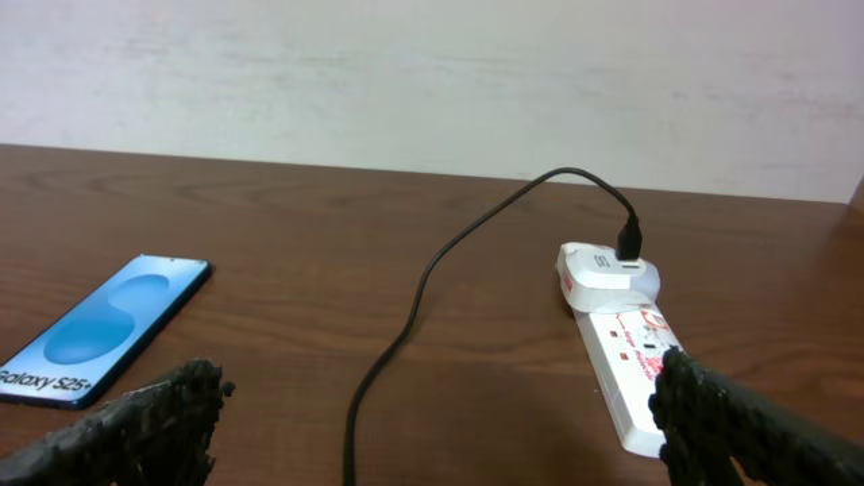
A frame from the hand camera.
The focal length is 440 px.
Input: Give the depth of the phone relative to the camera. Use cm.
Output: ~28.7 centimeters
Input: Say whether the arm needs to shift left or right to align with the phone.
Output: Left
